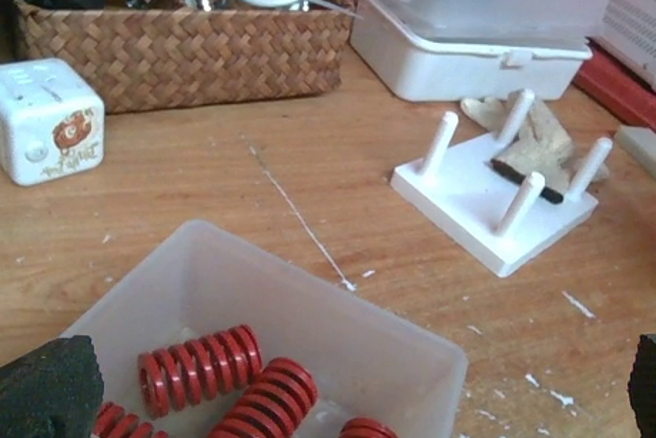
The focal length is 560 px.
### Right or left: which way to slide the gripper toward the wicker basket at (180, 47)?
left

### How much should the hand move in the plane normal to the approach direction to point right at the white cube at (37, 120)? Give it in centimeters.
left by 19.3 cm; down by 4.3 cm

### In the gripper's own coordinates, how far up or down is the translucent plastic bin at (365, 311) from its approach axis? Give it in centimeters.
down by 9.6 cm

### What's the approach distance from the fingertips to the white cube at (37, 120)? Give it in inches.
approximately 9.1 in

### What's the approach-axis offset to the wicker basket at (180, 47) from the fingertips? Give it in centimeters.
approximately 34.1 cm

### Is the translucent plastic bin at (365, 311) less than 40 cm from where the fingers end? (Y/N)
Y

